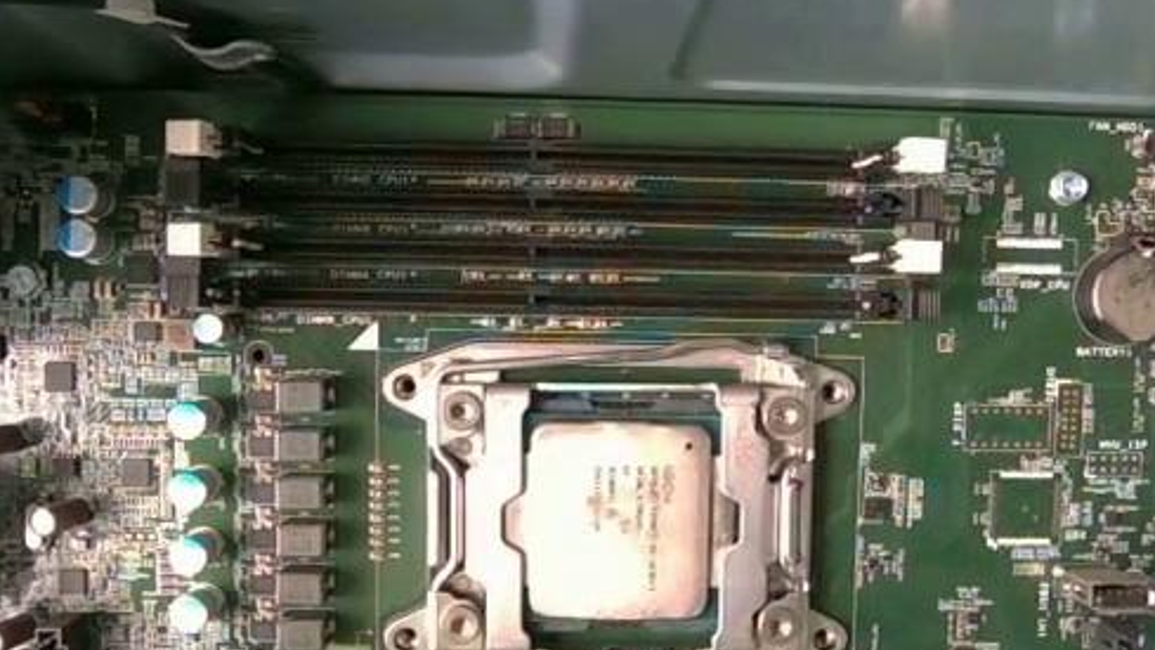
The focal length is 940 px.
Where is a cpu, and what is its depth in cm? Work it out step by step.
Position in the image: (624, 518)
Edge pixels: (506, 521), (709, 521)
Apparent size = 709 - 506 = 203 px
Actual size ~ 4.4 cm
Depth = focal length * actual size / apparent size = 940 * 4.4 / 203 = 20.4 cm
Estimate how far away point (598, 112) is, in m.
0.206
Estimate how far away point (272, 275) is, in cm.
20.4
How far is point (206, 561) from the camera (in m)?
0.199
